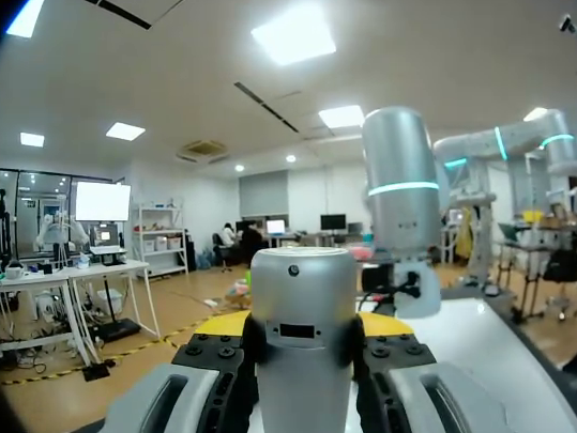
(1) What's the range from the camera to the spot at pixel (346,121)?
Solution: It's about 328.6 centimeters away.
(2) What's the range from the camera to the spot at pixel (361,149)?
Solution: It's about 437.8 centimeters away.
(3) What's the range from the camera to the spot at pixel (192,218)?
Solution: It's about 512.6 centimeters away.
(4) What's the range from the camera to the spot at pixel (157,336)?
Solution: It's about 167.7 centimeters away.
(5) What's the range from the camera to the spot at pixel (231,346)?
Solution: It's about 7.7 centimeters away.
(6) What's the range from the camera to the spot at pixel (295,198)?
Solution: It's about 544.4 centimeters away.
